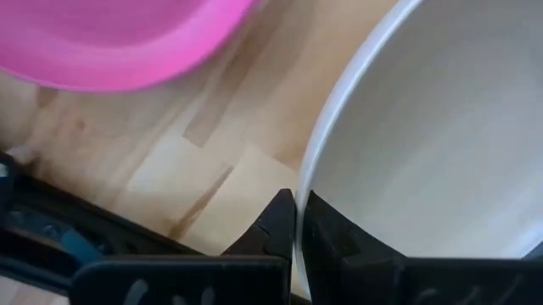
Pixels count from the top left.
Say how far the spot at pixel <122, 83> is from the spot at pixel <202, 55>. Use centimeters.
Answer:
About 4.6 cm
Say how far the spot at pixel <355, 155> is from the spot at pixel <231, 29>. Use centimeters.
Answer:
About 9.5 cm
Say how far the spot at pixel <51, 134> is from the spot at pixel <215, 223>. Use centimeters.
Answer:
About 12.8 cm
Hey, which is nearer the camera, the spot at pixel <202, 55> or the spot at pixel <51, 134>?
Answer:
The spot at pixel <202, 55>
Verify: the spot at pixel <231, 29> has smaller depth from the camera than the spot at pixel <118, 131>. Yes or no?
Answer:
Yes
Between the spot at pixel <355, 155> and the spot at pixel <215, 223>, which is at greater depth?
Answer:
The spot at pixel <215, 223>
